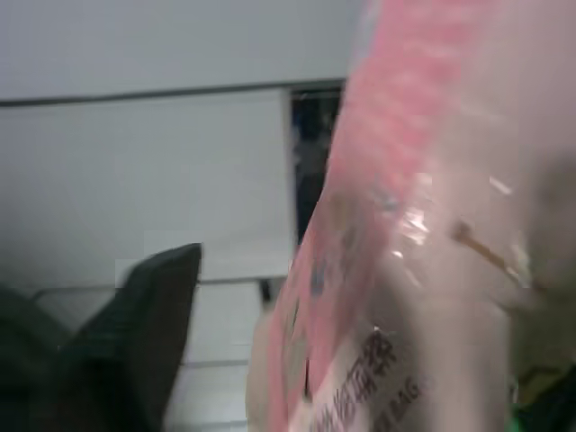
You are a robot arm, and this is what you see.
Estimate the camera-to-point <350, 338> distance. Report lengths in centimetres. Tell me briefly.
8.3 cm, roughly.

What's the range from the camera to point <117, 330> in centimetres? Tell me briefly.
It's 6.2 cm away.

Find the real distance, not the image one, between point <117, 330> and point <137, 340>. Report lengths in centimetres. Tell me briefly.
About 0.4 cm apart.

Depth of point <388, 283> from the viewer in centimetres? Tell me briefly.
Maybe 7.1 cm.

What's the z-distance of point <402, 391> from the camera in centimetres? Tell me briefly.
That's 6.8 cm.

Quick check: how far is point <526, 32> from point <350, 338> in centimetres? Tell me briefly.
Roughly 7.1 cm.

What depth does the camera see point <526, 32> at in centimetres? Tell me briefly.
Looks like 6.5 cm.

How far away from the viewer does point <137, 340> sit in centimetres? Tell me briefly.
6.4 cm, roughly.

